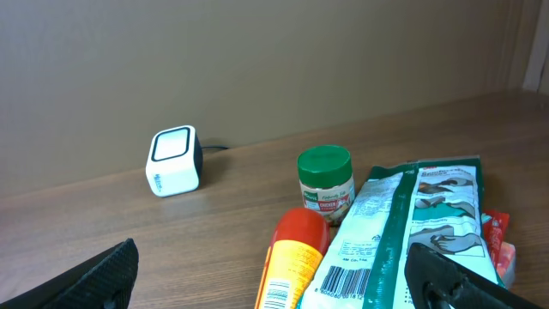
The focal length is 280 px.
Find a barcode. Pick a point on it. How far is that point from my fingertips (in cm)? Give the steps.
Where the fingertips would meet: pixel (271, 255), depth ≈ 9.5 cm
Barcode: pixel (344, 283), depth ≈ 22.2 cm
Forward = object depth − fingertip depth = 22.2 − 9.5 = 12.7 cm
Right of the fingertips ≈ 5.8 cm
Down from the fingertips ≈ 6.9 cm
Total distance = √(forward² + right² + down²) = √(12.7² + 5.8² + 6.9²) = 15.6 cm
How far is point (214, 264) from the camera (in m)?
0.337
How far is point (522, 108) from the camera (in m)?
0.512
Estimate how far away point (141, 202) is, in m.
0.506
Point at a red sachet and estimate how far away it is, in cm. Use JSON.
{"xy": [494, 227], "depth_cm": 25.6}
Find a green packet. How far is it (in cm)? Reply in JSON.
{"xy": [418, 202], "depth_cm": 27.9}
